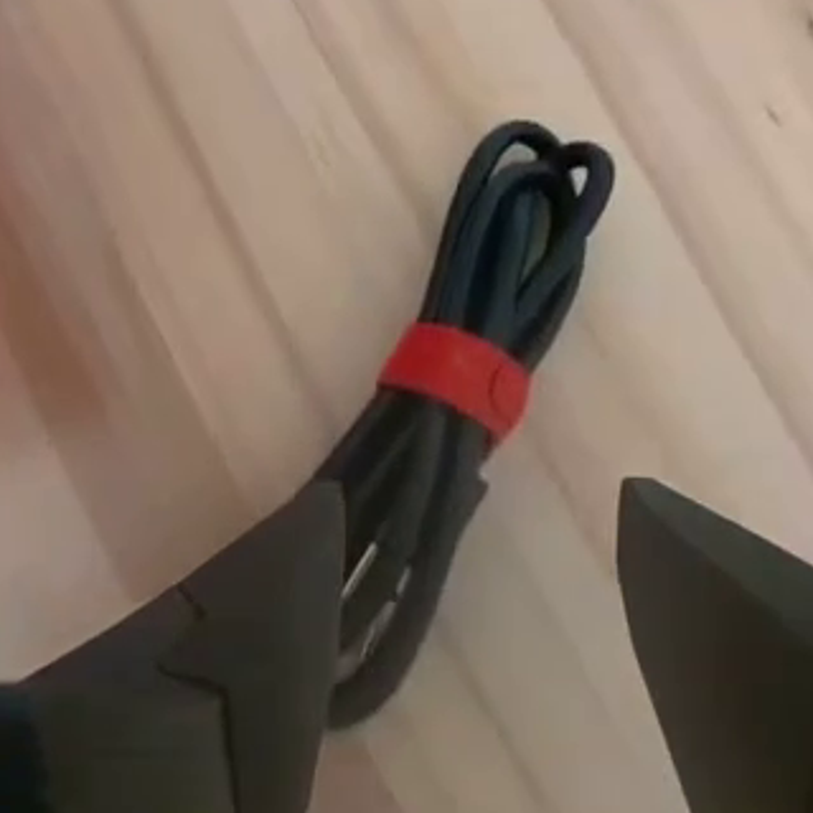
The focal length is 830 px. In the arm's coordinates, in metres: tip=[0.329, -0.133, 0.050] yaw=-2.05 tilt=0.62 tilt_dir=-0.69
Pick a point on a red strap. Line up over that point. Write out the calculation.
Red strap: at (448, 367)
Spot straight below the gripper: (435, 530)
Error right in the image ≈ 0.002 m
Error up in the image ≈ 0.028 m
Image right, in the arm's axes = (cos(yaw), sin(yaw)) = (cos(-2.05), sin(-2.05)) = (-0.461, -0.887)
Image up, in the arm's axes = (-sin(yaw), cos(yaw)) = (0.887, -0.461)
Move = error right × image right + error up × image up = 0.002 × (-0.461, -0.887) + 0.028 × (0.887, -0.461) = (0.024, -0.015) m
Target = tip + move = (0.329, -0.133) + (0.024, -0.015) = (0.353, -0.148) m
Distance to move = √(0.024² + (-0.015)²) = 0.028 m
Lined up already (within 0.02 m)? 0.028 ≥ 0.02, so no
